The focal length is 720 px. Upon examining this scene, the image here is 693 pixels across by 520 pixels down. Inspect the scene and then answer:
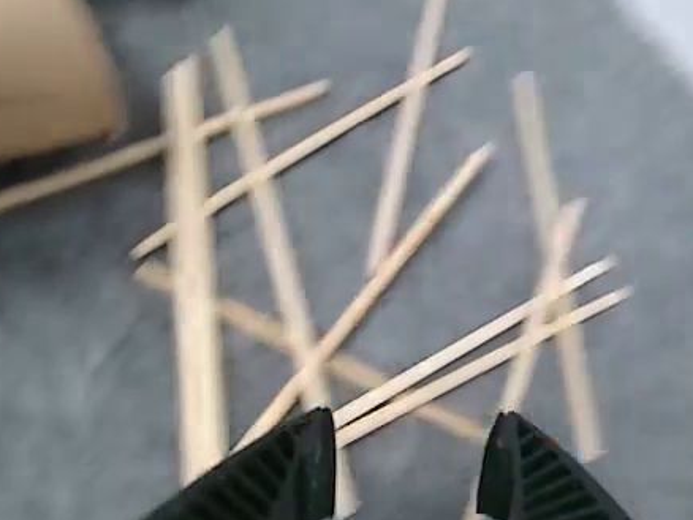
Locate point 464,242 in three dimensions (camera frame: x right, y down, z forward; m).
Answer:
(0.048, -0.007, 0.290)

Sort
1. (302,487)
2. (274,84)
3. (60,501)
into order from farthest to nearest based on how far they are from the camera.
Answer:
(274,84)
(60,501)
(302,487)

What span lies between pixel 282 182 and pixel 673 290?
18.2cm

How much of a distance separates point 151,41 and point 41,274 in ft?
0.339

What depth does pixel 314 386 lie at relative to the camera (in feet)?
0.809

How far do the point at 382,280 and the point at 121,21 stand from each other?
140mm

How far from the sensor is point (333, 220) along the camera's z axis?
27.6cm

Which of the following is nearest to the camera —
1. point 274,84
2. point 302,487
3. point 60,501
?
point 302,487

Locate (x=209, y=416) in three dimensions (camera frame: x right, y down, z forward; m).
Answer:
(-0.044, 0.051, 0.233)

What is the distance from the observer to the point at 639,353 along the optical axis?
0.984 feet

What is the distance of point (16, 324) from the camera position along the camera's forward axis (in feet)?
0.738

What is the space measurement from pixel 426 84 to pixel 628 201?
10.8 cm

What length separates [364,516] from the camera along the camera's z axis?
23.6cm

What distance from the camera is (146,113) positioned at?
0.269 metres

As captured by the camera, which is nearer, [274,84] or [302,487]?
[302,487]

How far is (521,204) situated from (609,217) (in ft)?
0.152

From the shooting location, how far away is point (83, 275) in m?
0.236

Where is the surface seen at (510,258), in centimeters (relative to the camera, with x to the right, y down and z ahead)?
(6.7, -0.1, 29.3)

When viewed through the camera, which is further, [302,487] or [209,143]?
[209,143]

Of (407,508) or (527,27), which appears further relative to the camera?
(527,27)

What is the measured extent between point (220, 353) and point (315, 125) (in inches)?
4.00

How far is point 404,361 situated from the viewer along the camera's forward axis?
26.1cm

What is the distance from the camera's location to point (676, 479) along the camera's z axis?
0.921 ft
